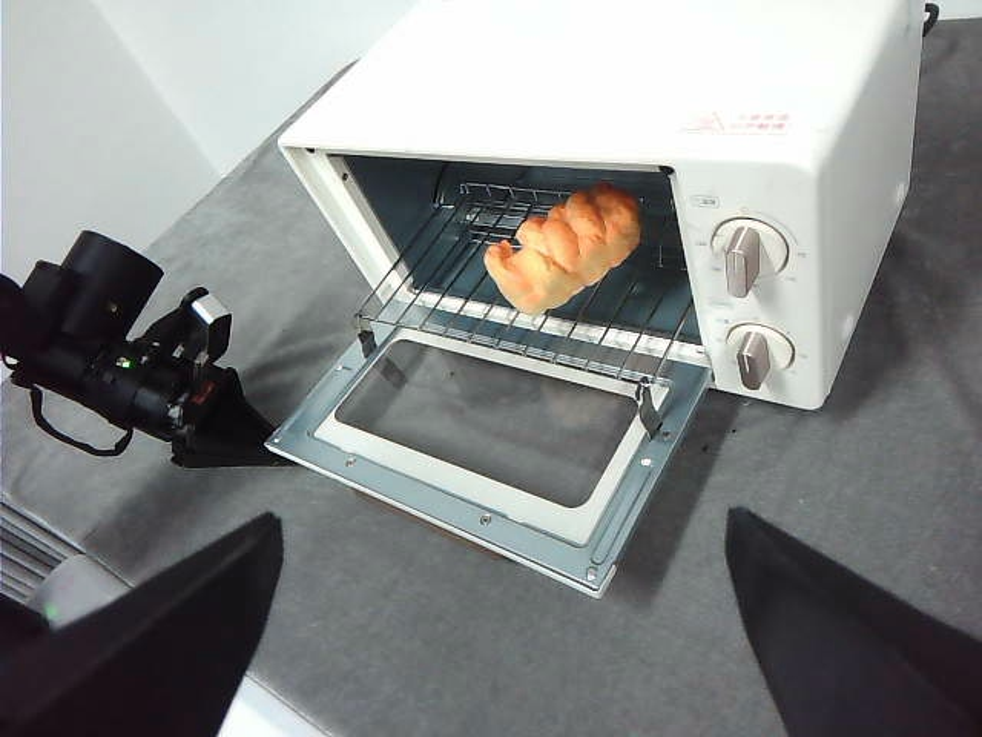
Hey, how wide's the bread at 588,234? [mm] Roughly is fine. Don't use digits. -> Fifty-four millimetres.
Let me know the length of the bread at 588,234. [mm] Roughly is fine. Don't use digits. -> One hundred four millimetres.
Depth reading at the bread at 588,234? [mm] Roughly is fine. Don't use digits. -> Four hundred forty-one millimetres.
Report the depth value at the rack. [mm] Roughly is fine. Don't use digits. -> Four hundred seventy-five millimetres.
